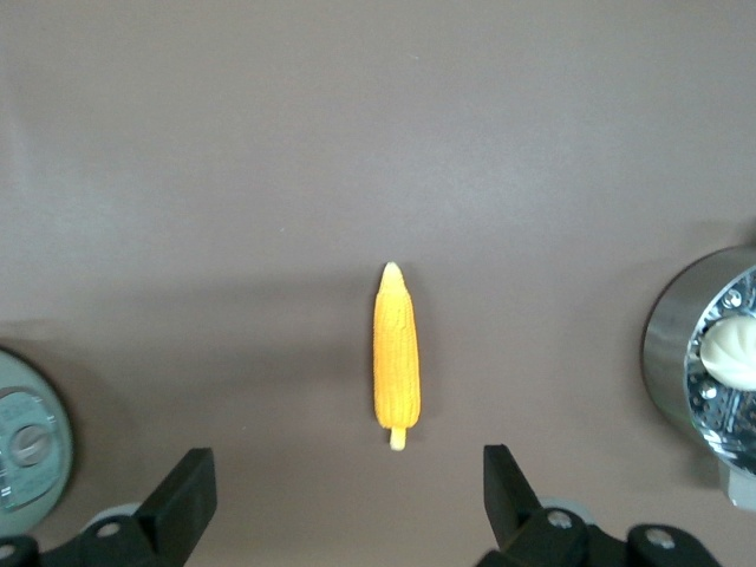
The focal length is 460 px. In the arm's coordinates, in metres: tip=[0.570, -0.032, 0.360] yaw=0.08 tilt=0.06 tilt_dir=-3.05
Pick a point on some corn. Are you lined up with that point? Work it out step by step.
Corn: pixel (395, 336)
Going straight down, the gripper lands at: (385, 305)
Gap right in the image ≈ 0.010 m
Gap up in the image ≈ -0.032 m
Image right, in the arm's axes = (cos(yaw), sin(yaw)) = (cos(0.08), sin(0.08)) = (0.997, 0.080)
Image up, in the arm's axes = (-sin(yaw), cos(yaw)) = (-0.080, 0.997)
Move = gap right · image right + gap up · image up = 0.010 · (0.997, 0.080) + (-0.032) · (-0.080, 0.997) = (0.013, -0.031) m
Target = tip + move = (0.570, -0.032) + (0.013, -0.031) = (0.583, -0.063) m
Distance to move = √(0.013² + (-0.031)²) = 0.034 m
Lined up (within 0.02 m)? 0.034 ≥ 0.02, so no
